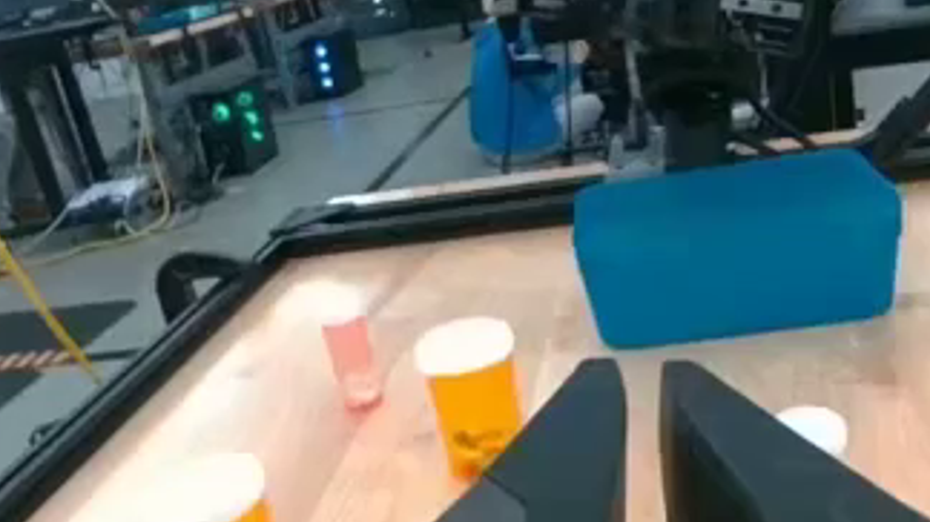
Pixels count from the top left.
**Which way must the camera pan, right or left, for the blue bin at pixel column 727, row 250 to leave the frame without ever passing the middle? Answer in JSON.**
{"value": "left"}

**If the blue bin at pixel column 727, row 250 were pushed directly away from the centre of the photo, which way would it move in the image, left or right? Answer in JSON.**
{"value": "right"}

